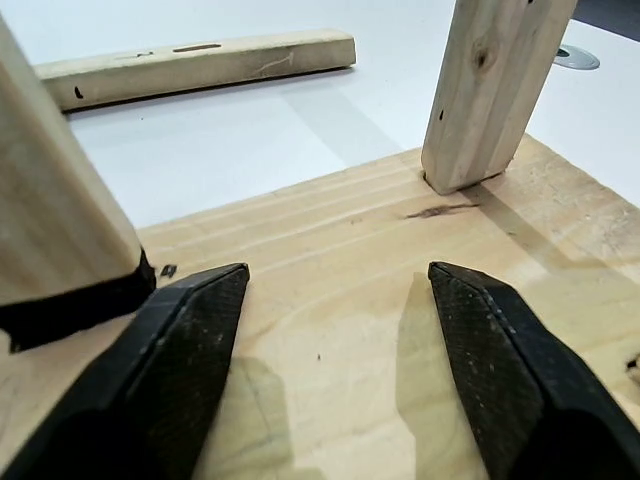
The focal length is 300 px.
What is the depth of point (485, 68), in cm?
10.8
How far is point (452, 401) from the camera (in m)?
0.08
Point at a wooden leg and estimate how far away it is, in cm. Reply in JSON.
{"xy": [503, 42], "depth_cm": 10.4}
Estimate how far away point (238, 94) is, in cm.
20.2
